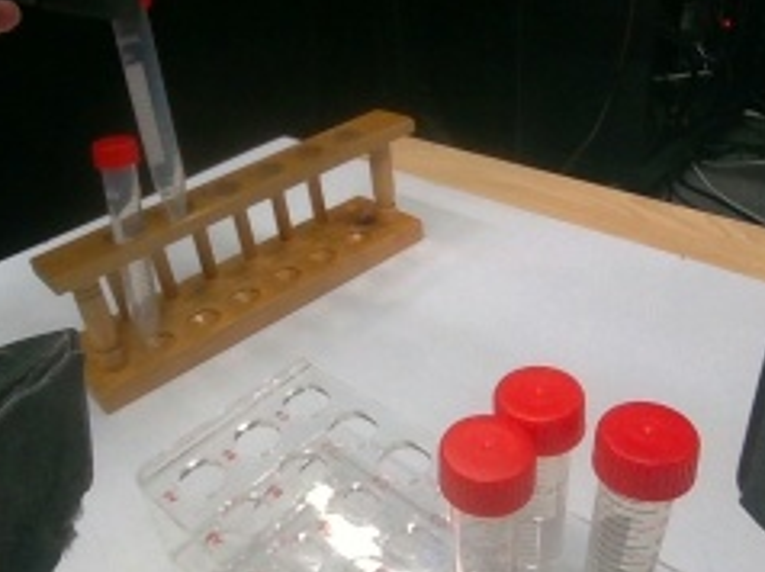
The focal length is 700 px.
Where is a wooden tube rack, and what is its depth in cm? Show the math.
Pixel: (245, 287)
Edges: (215, 180), (279, 317)
Span in the image = √((279 - 215)² + (317 - 180)²) = 151 px
Real span ≈ 8.9 cm
Depth = focal length × real span / span in the image = 700 × 8.9 / 151 = 41.3 cm
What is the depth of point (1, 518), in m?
0.070
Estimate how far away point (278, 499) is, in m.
0.220
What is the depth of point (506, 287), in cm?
42.2
